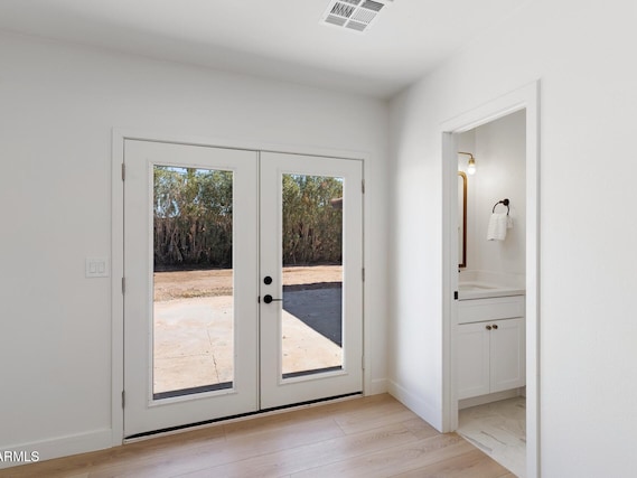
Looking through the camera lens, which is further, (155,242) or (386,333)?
(386,333)

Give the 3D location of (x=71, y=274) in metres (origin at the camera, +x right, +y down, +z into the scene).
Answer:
(-1.58, 0.23, 2.27)

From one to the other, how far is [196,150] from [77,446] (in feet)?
6.85

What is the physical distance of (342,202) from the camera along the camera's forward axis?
9.95 ft

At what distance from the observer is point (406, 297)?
2948 mm

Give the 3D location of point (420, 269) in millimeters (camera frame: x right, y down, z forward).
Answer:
(794, 236, 2779)

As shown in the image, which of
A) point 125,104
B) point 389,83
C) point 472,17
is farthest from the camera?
point 389,83

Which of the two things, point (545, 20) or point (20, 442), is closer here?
point (545, 20)

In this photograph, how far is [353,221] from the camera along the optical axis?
120 inches

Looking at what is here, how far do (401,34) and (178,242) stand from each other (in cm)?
201

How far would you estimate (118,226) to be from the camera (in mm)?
2375

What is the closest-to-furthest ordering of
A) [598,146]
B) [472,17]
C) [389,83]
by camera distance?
[598,146], [472,17], [389,83]

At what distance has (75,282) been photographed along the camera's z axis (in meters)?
2.28

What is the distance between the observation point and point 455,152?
2590mm

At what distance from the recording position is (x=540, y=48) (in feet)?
6.01

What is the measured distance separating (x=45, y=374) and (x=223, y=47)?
2.36 m

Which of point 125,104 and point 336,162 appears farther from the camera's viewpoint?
point 336,162

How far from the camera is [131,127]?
2412 mm

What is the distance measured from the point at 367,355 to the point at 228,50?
2.60 meters

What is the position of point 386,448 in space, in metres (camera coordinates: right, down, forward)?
(0.45, 1.38, 2.34)

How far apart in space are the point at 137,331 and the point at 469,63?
9.29ft

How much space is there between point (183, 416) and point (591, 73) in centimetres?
312

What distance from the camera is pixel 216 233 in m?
2.64
